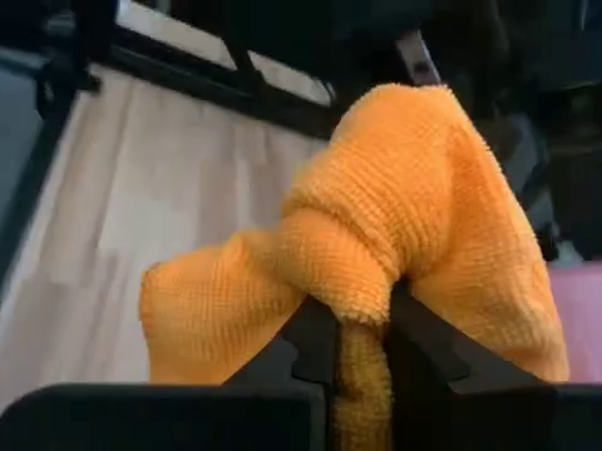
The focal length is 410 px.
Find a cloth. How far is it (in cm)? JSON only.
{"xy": [360, 301], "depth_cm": 8.5}
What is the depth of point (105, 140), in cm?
43.6
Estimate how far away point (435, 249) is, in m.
0.097
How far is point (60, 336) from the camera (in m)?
0.301
